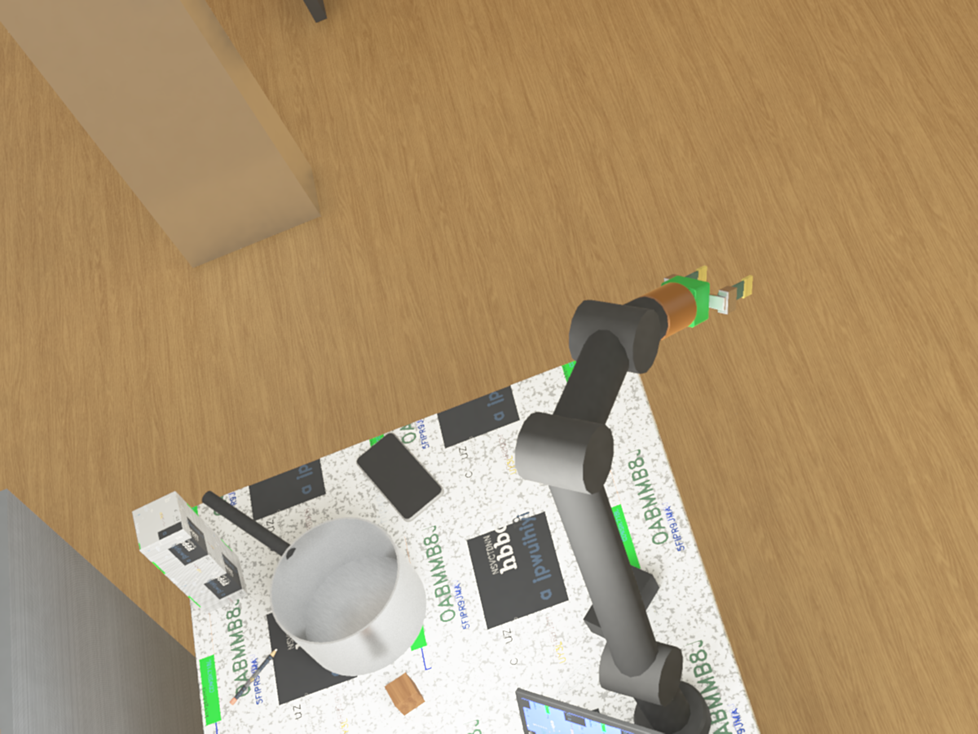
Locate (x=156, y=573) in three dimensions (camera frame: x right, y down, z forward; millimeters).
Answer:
(-682, 424, 3427)

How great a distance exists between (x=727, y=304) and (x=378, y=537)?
69.6 centimetres

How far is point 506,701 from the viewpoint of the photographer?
229.3cm

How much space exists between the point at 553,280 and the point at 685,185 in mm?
345

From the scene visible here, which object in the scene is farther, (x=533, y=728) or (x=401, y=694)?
(x=401, y=694)

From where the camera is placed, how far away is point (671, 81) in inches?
146.46

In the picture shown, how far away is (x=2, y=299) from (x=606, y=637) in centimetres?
250.3

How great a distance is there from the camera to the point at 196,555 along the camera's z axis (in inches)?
95.74

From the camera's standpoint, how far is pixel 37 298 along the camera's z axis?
401.4 cm

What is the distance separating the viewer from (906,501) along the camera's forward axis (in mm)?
2960

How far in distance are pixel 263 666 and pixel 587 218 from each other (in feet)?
4.79

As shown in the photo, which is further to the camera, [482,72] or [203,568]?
[482,72]

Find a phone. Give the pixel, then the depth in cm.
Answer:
(400,477), 255.9 cm

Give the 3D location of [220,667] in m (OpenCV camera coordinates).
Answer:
(-0.400, 0.447, 2.484)

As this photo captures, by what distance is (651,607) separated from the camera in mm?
2303

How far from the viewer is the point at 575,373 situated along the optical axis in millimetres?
1830

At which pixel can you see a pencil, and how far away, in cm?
(252, 678), 244.6 cm

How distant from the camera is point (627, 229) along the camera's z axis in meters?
3.52

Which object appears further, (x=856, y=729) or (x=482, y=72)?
(x=482, y=72)
